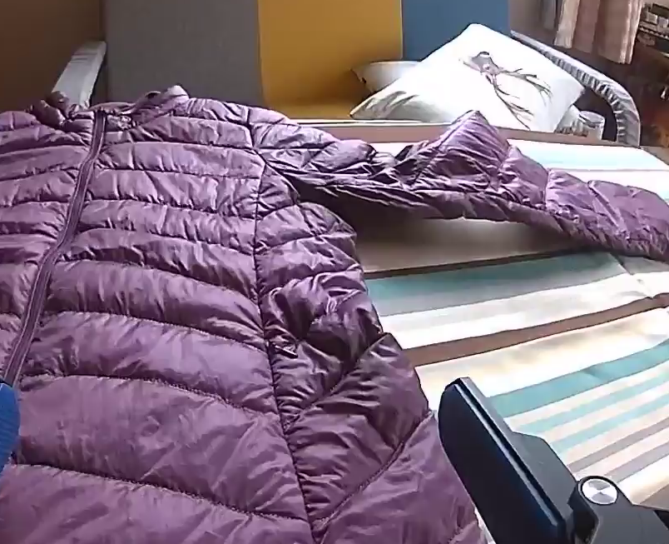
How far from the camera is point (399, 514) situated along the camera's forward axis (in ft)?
0.648

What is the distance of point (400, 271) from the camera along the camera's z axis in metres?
0.402

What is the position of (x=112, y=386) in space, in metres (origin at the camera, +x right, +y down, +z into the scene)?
(-0.102, 0.055, 0.222)

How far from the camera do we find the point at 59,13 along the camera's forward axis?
4.039 ft

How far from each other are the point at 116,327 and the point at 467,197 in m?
0.293

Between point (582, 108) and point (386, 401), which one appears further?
point (582, 108)

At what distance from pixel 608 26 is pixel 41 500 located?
6.431 feet

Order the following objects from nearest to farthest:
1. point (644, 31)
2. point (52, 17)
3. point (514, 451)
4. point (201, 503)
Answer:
point (514, 451), point (201, 503), point (52, 17), point (644, 31)

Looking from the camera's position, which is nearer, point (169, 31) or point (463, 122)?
point (463, 122)

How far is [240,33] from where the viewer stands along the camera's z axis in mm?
1121

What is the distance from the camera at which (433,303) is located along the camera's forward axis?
0.376m

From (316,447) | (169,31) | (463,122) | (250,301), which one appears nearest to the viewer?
(316,447)

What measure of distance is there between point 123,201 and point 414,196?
0.236 m

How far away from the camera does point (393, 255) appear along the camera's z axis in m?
0.416

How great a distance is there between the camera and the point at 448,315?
1.199 ft

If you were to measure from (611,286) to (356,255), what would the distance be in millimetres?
237

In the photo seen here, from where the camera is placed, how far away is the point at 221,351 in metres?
0.261

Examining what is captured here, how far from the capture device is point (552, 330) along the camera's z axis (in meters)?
0.364

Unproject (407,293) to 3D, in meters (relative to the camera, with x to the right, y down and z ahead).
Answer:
(0.054, 0.016, 0.381)

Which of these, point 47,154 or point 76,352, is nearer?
point 76,352

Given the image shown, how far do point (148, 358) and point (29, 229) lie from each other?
0.171 m

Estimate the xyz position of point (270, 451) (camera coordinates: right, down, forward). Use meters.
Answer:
(-0.025, 0.078, 0.213)

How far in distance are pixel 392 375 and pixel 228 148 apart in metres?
0.310
